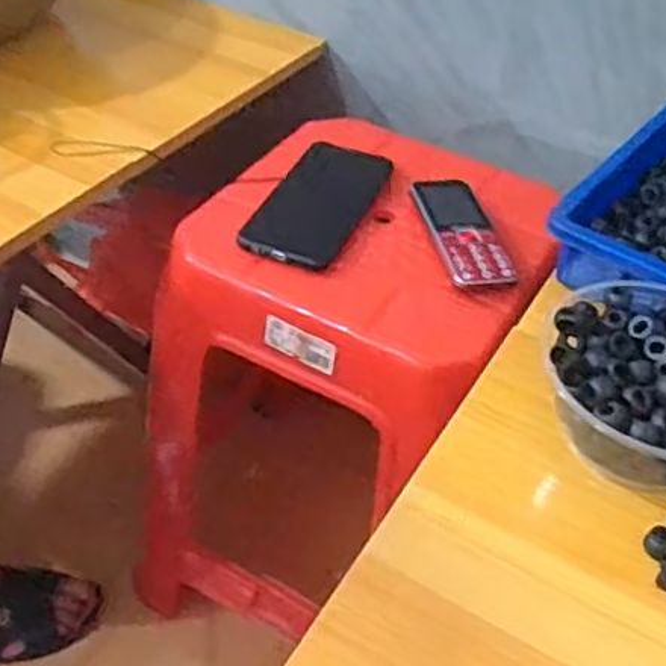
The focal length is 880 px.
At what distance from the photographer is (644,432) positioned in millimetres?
458

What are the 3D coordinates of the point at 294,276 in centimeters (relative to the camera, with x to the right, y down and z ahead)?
(-3.0, -4.5, 68.0)

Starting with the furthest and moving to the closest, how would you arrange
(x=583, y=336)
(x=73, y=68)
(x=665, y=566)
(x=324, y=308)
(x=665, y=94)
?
(x=73, y=68)
(x=665, y=94)
(x=324, y=308)
(x=583, y=336)
(x=665, y=566)

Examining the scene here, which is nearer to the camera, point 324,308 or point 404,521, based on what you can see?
point 404,521

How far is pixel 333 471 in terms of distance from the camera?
1.149m

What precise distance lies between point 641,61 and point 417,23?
228 millimetres

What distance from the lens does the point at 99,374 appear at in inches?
48.47

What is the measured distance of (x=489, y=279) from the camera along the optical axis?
657 mm

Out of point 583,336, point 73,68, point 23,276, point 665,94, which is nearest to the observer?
point 583,336

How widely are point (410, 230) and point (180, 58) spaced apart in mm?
362

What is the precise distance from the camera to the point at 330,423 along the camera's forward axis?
45.05 inches

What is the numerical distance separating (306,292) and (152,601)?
460mm

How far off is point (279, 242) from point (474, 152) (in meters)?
0.305

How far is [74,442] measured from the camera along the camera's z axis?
1.161 metres

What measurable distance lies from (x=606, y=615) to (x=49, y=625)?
68.7 cm

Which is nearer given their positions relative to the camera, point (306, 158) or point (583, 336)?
point (583, 336)

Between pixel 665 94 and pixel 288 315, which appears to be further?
pixel 665 94

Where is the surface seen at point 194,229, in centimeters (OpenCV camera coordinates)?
(-11.2, -8.5, 70.7)

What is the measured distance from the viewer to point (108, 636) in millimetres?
961

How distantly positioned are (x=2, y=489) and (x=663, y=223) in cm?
84.1

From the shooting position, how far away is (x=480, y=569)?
472mm

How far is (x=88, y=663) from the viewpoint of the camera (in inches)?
37.33

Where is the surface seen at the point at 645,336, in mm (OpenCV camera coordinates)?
(178, 2, 499)
